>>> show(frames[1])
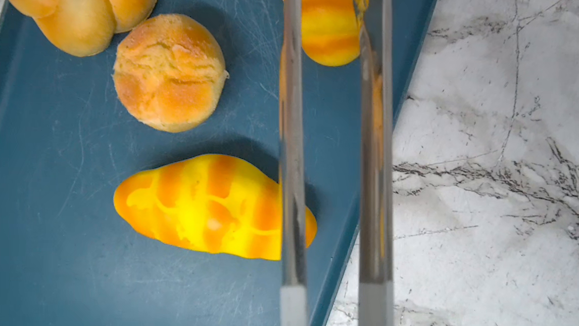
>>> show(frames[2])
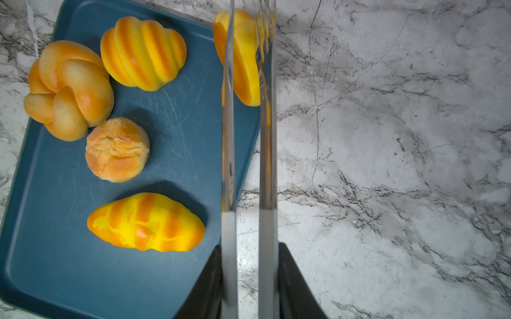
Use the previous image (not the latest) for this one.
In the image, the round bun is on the left.
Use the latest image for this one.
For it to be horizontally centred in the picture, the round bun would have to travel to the right.
